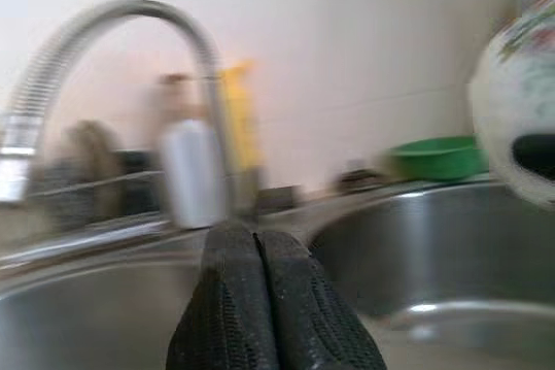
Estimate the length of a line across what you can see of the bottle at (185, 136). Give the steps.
Actual size ≈ 18.2 cm
Endpoints: (173, 75), (204, 226)
Size in the image = √((204 - 173)² + (226 - 75)²) = 154 px
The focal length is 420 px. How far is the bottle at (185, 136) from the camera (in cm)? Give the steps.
Distance from the camera = focal length · actual size / size in the image = 420 · 18.2 / 154 = 49.6 cm
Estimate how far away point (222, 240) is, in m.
0.083
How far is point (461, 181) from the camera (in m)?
0.543
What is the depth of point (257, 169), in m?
0.555
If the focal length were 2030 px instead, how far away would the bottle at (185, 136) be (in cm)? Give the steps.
Distance from the camera = focal length · actual size / size in the image = 2030 · 18.2 / 154 = 239.9 cm
